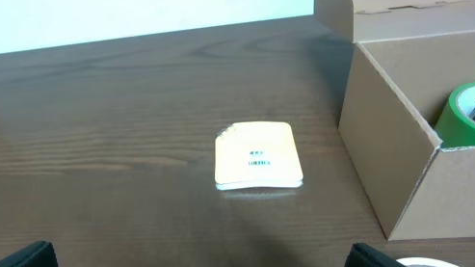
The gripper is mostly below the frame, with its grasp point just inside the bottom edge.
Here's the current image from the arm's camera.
- If the end effector travels 50 centimetres straight along where it's pointed, does it stop short of the box at pixel (421, 21)?
- no
- Left or right: where is the box at pixel (421, 21) relative to the jaws?
- right
- Figure out the distance from the fingertips to the green roll at pixel (472, 105).
- 32.1 centimetres
